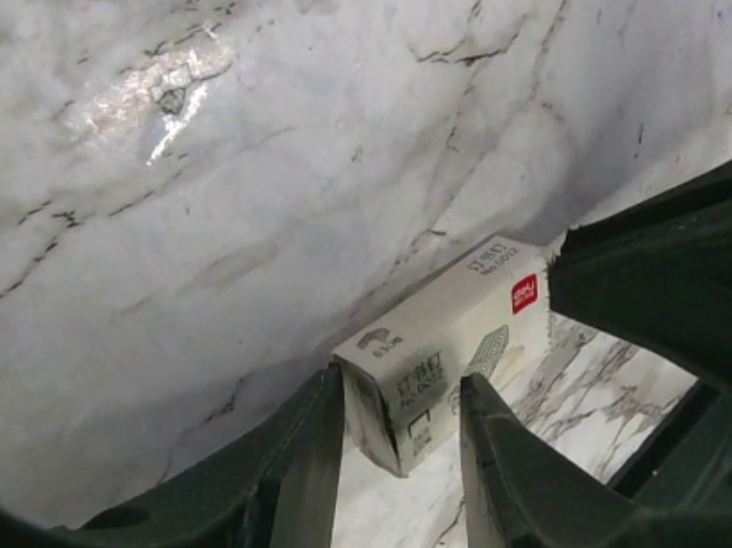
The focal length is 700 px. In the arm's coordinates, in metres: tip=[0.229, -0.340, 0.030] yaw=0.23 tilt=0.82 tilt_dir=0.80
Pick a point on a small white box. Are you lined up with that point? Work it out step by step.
Small white box: at (479, 316)
Going straight down, the gripper lands at: (399, 385)
Gap right in the image ~ 0.021 m
Gap up in the image ~ 0.010 m
Image right, in the arm's axes = (cos(yaw), sin(yaw)) = (cos(0.23), sin(0.23)) = (0.974, 0.228)
Image up, in the arm's axes = (-sin(yaw), cos(yaw)) = (-0.228, 0.974)
Move = gap right * image right + gap up * image up = 0.021 * (0.974, 0.228) + 0.010 * (-0.228, 0.974) = (0.018, 0.015) m
New position = tip + move = (0.229, -0.340) + (0.018, 0.015) = (0.247, -0.325) m
Length of the move = sqrt(0.018**2 + 0.015**2) = 0.023 m
Lined up (within 0.02 m)? 0.023 >= 0.02, so no
